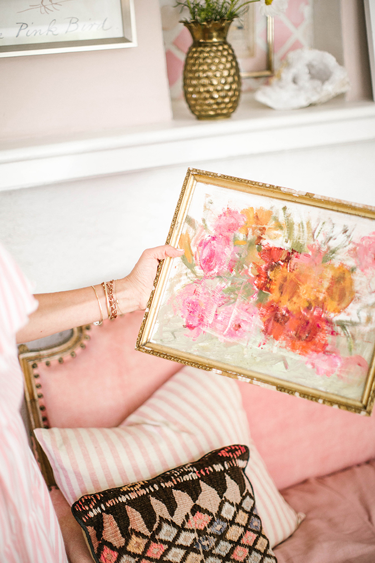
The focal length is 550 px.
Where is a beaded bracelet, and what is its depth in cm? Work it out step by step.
Position in the image: (100, 308)
Endpoints: (93, 285), (100, 323)
Span in the image = sqrt((100 - 93)^2 + (323 - 285)^2) = 39 px
Actual span: about 7.0 cm
Depth = focal length * actual span / span in the image = 550 * 7.0 / 39 = 98.7 cm
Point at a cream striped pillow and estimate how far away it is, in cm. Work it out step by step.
Position in the image: (167, 446)
Endpoints: (36, 437), (255, 448)
Span in the image = sqrt((255 - 36)^2 + (448 - 437)^2) = 219 px
Actual span: about 40.9 cm
Depth = focal length * actual span / span in the image = 550 * 40.9 / 219 = 102.7 cm
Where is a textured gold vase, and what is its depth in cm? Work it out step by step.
Position in the image: (210, 71)
Endpoints: (208, 21), (214, 118)
Span in the image = sqrt((214 - 208)^2 + (118 - 21)^2) = 97 px
Actual span: about 18.5 cm
Depth = focal length * actual span / span in the image = 550 * 18.5 / 97 = 104.9 cm
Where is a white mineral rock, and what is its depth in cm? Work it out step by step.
Position in the image: (304, 81)
Endpoints: (255, 98), (343, 68)
Span in the image = sqrt((343 - 255)^2 + (98 - 68)^2) = 93 px
Actual span: about 19.6 cm
Depth = focal length * actual span / span in the image = 550 * 19.6 / 93 = 115.9 cm
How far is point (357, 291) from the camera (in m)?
0.913
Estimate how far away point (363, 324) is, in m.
0.907
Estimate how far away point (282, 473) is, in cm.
118.9
